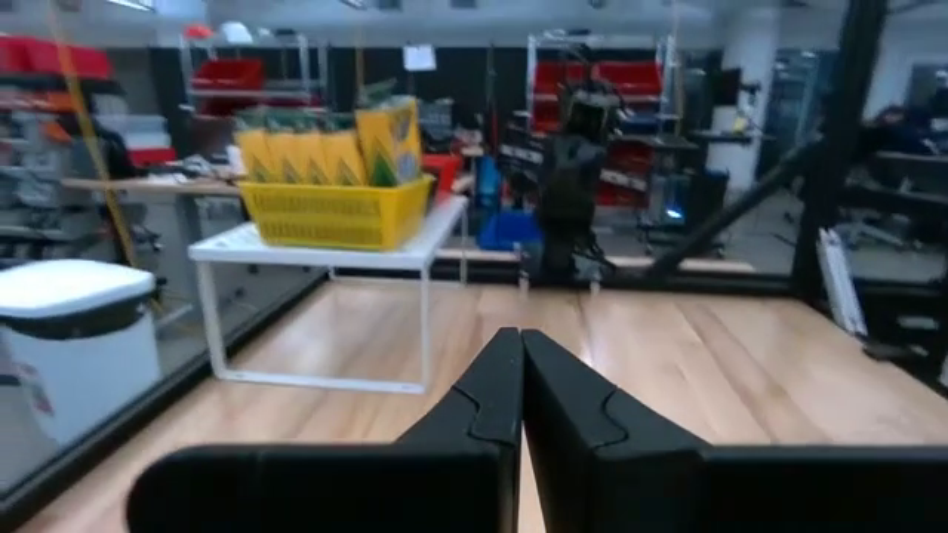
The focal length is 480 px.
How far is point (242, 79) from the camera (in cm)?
399.1
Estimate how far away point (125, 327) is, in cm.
138.8
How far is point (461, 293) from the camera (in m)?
0.713
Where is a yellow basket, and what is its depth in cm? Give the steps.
Position in the image: (307, 215)
Edges: (337, 187), (338, 246)
Span in pixels = √((338 − 337)² + (246 − 187)²) = 59 px
Real span ≈ 5.4 cm
Depth = focal length × real span ÷ span in pixels = 480 × 5.4 ÷ 59 = 43.9 cm
